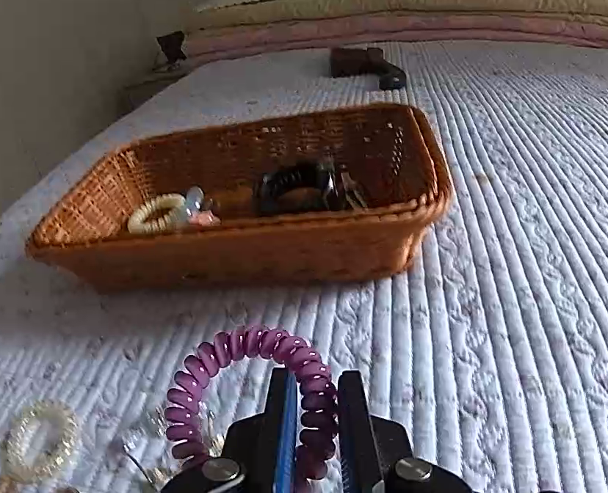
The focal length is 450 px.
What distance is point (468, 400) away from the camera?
196 mm

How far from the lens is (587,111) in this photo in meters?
0.493

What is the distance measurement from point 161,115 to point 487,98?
20.77 inches

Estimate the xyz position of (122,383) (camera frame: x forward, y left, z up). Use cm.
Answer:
(24.2, 10.7, -7.9)

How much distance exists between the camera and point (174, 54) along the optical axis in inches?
75.02

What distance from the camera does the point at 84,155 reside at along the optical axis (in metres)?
0.642

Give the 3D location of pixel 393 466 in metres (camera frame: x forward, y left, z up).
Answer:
(0.080, -0.017, -0.043)

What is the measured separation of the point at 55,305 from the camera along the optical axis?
318 millimetres

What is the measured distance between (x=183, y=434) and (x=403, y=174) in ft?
0.860

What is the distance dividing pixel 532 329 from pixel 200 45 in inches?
46.49

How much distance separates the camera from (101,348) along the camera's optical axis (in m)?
0.270

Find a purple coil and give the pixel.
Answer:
(239, 366)

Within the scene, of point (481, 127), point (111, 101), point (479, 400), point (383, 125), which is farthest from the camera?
point (111, 101)

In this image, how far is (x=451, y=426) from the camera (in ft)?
0.609

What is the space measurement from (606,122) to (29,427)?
649mm

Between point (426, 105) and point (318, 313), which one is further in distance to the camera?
point (426, 105)

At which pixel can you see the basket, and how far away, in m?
[247,249], 0.252 m

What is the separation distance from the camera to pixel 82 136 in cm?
153.0

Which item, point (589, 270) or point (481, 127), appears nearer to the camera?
point (589, 270)
